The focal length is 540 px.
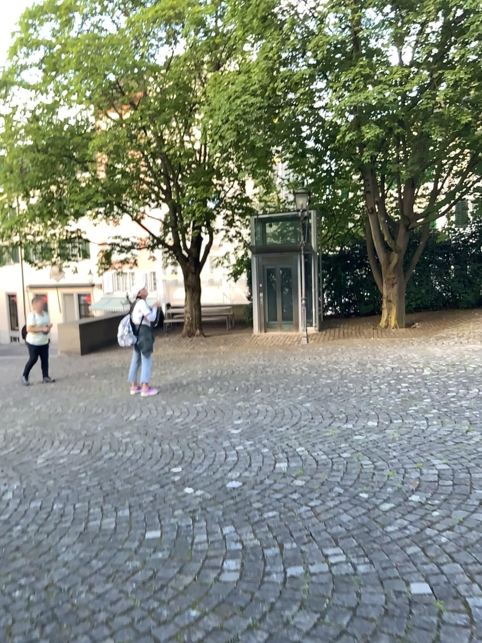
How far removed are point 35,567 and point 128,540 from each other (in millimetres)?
482

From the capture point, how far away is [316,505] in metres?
3.14

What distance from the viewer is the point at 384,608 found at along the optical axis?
2.12 metres

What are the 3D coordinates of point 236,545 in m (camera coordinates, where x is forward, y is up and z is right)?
(2.76, -1.18, -0.02)

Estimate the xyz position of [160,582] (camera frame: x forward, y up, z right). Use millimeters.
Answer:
(2484, -1239, -366)

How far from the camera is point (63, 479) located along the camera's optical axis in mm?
4129

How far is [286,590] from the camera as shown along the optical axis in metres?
2.32

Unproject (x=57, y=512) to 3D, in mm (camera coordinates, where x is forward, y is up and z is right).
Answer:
(3486, -1283, -1181)

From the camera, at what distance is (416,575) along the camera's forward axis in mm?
2328

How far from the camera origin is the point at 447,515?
284 cm

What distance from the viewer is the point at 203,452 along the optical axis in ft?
14.6

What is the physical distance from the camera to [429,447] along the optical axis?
3936mm

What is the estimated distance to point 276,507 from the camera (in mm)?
3166

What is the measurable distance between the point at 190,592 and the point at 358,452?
77.4 inches
